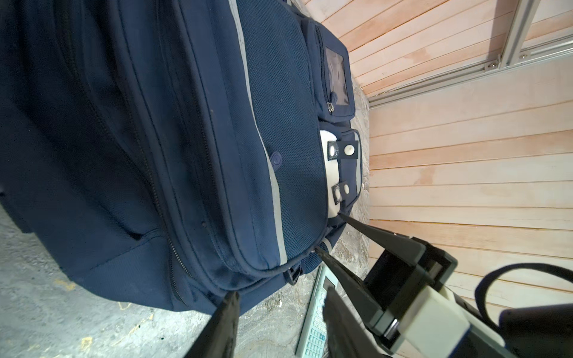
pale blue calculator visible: YES
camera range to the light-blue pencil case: not in the image
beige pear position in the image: not visible
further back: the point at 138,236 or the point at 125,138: the point at 138,236
